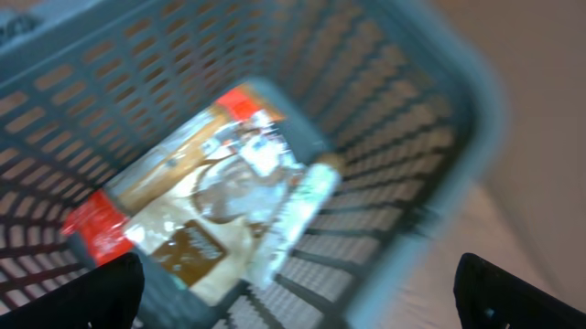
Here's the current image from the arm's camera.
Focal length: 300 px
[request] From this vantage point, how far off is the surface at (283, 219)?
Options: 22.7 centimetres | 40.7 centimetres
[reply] 40.7 centimetres
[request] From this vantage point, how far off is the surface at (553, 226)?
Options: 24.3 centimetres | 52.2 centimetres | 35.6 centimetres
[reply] 52.2 centimetres
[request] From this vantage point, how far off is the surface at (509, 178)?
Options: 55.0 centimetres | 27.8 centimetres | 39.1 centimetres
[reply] 55.0 centimetres
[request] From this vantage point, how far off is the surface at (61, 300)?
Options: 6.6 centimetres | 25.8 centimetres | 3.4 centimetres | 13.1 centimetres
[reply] 6.6 centimetres
